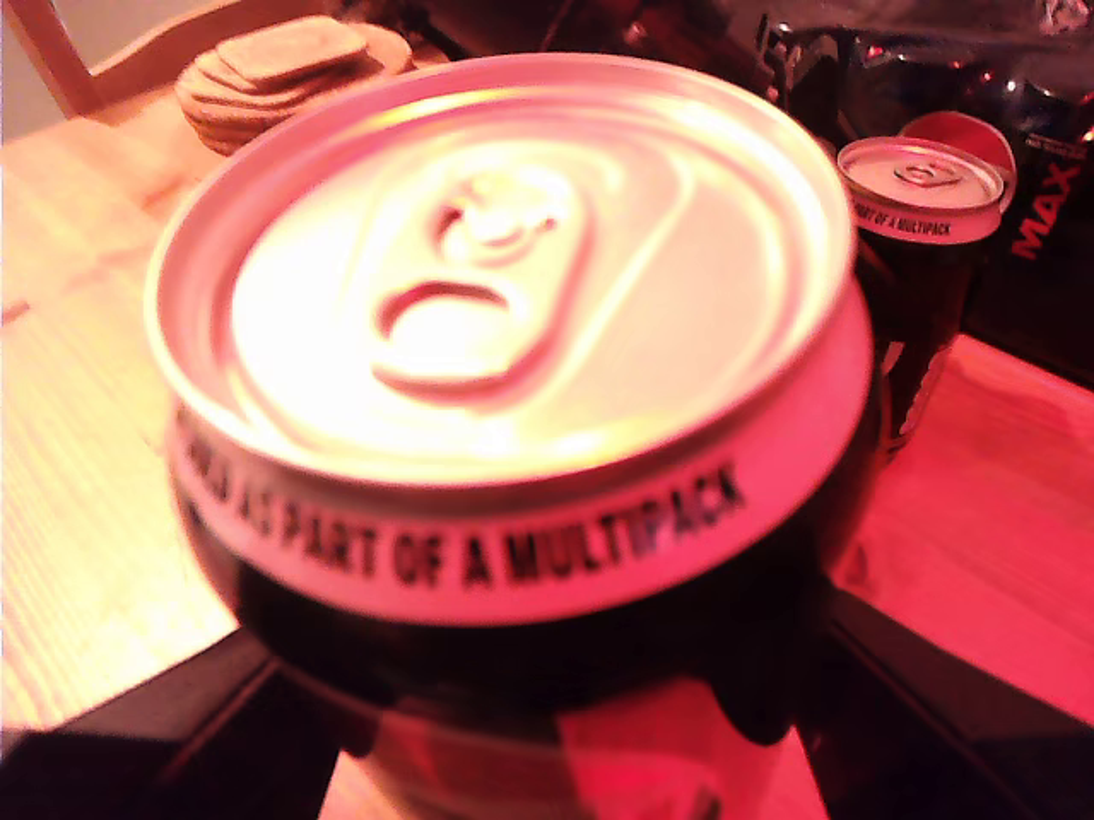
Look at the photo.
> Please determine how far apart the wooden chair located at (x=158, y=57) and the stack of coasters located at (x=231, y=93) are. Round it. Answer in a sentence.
I'd say 19 centimetres.
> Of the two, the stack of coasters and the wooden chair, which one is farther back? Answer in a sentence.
The wooden chair is deeper.
